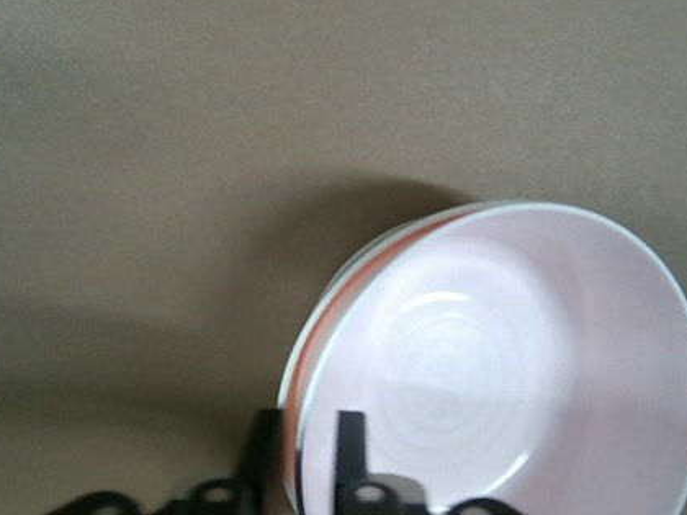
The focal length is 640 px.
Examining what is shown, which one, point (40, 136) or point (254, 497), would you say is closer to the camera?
point (254, 497)

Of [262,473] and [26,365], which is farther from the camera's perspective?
[26,365]

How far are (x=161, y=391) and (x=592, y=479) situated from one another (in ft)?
0.44

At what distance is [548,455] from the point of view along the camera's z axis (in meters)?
0.21

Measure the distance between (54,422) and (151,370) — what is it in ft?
0.11

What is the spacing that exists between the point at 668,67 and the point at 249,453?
0.568 feet

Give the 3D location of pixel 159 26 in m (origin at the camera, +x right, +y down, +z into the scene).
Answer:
(-0.051, -0.064, 0.175)

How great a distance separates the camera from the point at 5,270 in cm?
18.2

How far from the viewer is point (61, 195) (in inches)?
7.10

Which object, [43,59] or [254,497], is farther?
[43,59]

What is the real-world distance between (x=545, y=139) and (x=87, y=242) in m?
0.14

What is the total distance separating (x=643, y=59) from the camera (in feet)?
0.65

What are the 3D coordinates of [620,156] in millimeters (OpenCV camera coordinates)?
(90, -33, 203)

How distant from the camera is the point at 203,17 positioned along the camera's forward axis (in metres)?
0.18

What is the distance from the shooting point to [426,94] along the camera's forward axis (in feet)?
0.62

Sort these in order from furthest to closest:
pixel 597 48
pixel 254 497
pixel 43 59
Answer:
pixel 597 48 → pixel 43 59 → pixel 254 497

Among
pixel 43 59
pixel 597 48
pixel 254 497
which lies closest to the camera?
pixel 254 497

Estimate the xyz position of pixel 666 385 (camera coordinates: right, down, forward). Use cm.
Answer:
(9.4, 3.7, 18.4)

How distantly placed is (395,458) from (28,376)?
114 mm

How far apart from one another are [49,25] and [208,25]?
4.3cm

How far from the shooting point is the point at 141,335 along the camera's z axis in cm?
19.2

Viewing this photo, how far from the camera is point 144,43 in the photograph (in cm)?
17.5

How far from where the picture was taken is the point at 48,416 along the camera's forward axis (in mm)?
193
